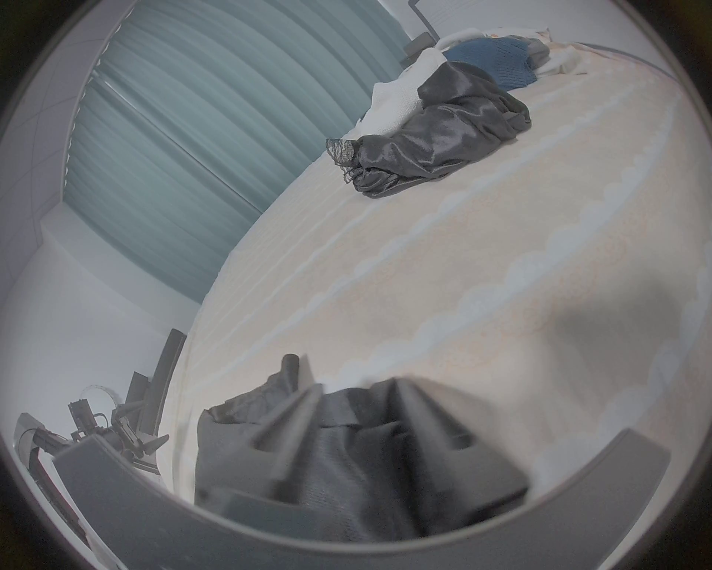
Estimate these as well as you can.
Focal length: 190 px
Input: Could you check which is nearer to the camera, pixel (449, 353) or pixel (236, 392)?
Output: pixel (449, 353)
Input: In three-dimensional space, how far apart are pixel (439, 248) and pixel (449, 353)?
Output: 6.7 cm
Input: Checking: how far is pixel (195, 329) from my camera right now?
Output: 69.4 cm
